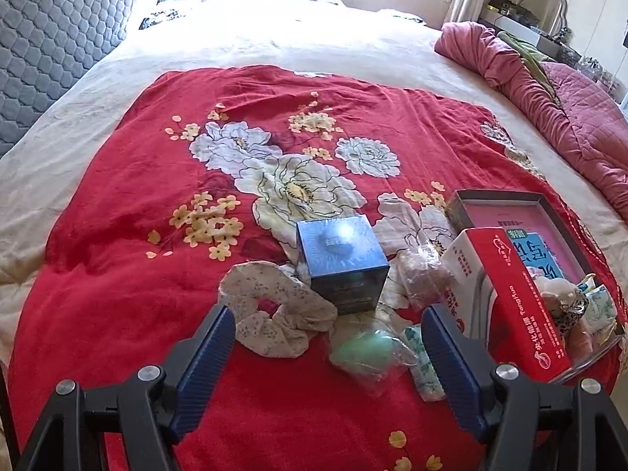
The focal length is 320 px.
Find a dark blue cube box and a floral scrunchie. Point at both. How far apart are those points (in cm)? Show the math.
Dark blue cube box: at (342, 260), depth ≈ 28.0 cm
Floral scrunchie: at (278, 313), depth ≈ 27.9 cm
Difference across the image ≈ 7.7 cm
Depth difference = 28.0 − 27.9 = 0.1 cm
Distance = √(difference across the image² + depth difference²) = √(7.7² + 0.1²) = 7.7 cm
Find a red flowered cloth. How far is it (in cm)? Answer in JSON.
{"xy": [139, 226], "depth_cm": 32.6}
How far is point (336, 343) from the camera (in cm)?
29.2
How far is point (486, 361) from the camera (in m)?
0.08
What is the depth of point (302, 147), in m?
0.49
